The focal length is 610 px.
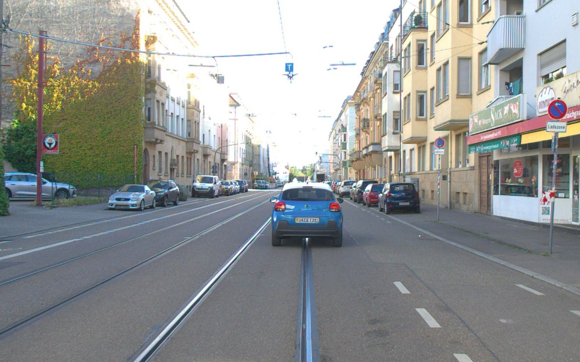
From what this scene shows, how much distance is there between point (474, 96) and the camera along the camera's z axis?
27822 mm

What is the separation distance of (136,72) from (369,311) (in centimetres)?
4138

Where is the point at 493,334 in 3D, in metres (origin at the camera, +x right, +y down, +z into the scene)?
(2.16, 1.55, 6.37)

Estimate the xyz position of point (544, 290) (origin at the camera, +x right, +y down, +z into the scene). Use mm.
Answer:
(3815, 1575, 8964)

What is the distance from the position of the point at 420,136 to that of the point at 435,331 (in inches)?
1306

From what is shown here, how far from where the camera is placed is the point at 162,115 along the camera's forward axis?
1968 inches

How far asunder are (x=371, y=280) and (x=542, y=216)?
476 inches

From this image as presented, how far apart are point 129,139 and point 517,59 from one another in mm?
31185

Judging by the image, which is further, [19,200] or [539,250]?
[19,200]

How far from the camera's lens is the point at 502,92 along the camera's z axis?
79.1 feet

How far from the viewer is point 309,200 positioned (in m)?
13.8

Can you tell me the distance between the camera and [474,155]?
1092 inches

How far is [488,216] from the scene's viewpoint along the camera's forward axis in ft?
83.9

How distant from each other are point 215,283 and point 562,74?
13348 millimetres

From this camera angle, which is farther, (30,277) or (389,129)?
(389,129)

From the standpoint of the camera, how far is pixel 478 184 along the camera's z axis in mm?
27374

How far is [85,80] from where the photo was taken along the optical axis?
46025 mm

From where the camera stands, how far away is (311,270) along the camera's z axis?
36.6ft

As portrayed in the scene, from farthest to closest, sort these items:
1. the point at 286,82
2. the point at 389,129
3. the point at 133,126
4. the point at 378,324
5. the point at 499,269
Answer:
the point at 389,129
the point at 133,126
the point at 286,82
the point at 499,269
the point at 378,324

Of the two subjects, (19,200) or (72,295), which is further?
(19,200)

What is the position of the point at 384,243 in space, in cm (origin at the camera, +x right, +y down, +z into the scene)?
(253, 159, 1624)

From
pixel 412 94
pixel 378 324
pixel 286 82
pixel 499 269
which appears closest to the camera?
pixel 378 324

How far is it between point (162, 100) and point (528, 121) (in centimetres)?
3543
